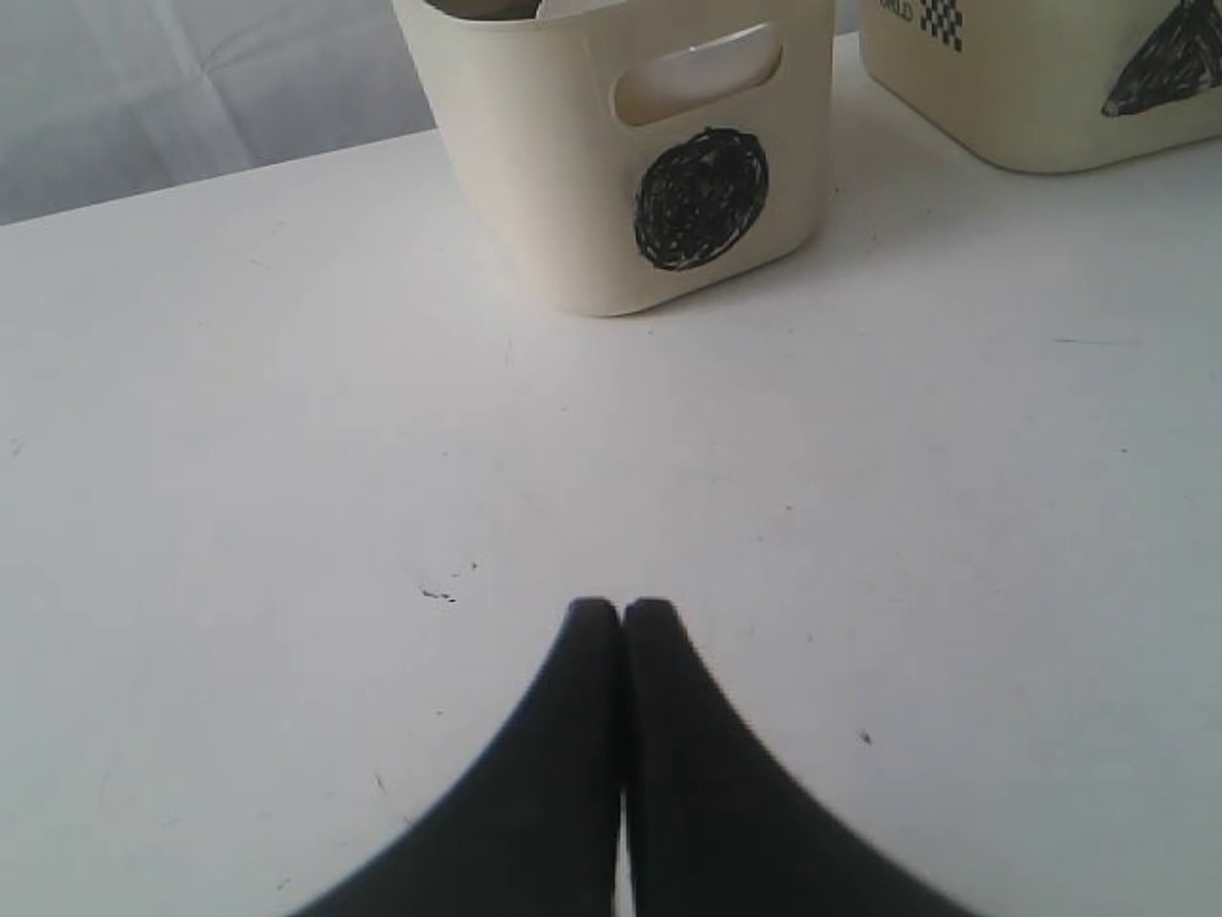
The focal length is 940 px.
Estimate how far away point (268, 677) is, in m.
0.313
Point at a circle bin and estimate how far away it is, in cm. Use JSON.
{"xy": [631, 199], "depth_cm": 40.7}
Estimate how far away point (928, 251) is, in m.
0.454
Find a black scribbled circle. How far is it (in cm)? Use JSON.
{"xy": [701, 195], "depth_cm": 41.9}
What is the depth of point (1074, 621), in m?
0.279
